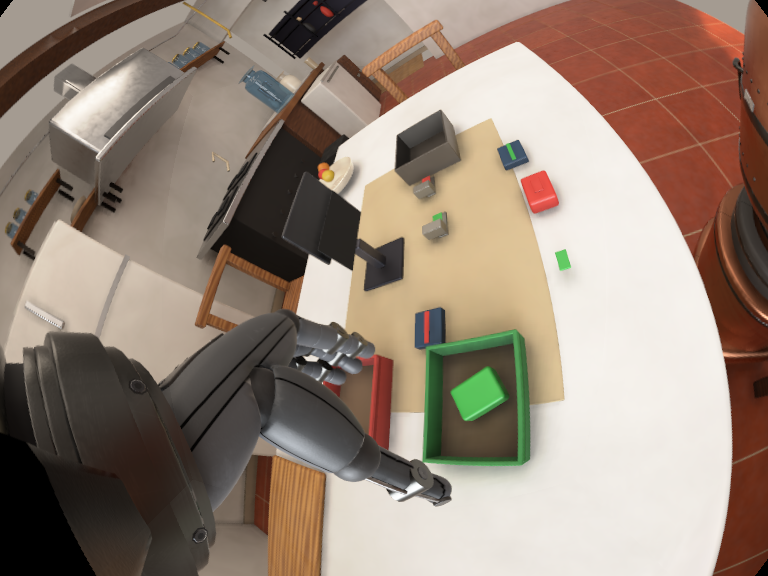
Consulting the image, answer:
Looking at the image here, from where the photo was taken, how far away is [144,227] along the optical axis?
5.460 feet

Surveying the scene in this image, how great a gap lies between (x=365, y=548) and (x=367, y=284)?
19.98 inches

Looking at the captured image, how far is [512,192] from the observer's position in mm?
437

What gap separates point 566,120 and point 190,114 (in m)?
3.29

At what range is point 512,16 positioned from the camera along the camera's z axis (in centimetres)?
207.5

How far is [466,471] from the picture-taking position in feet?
1.01

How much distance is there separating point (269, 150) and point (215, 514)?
3.01 meters

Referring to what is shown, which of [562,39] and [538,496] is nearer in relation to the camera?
[538,496]

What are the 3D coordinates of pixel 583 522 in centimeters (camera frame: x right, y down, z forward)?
(22.6, 26.5, 18.3)

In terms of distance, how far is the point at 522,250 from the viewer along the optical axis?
0.39 meters

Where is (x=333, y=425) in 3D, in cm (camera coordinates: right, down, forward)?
(-1.5, 4.0, 7.5)

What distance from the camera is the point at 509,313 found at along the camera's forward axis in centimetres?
36.5

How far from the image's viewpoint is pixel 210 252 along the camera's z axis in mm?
2127

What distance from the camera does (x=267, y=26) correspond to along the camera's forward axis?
2818mm

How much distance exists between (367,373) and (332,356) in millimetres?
336

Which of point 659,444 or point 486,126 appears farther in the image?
point 486,126

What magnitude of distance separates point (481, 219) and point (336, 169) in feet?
2.15

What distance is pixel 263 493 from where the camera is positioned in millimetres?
1694

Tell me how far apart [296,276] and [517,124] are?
2133mm

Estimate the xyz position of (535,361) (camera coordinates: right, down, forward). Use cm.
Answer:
(19.1, 9.3, 31.5)

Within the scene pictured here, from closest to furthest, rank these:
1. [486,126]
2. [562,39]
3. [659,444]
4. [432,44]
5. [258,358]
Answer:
[258,358] → [659,444] → [486,126] → [562,39] → [432,44]

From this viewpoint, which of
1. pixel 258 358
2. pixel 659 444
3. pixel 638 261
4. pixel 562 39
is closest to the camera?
pixel 258 358
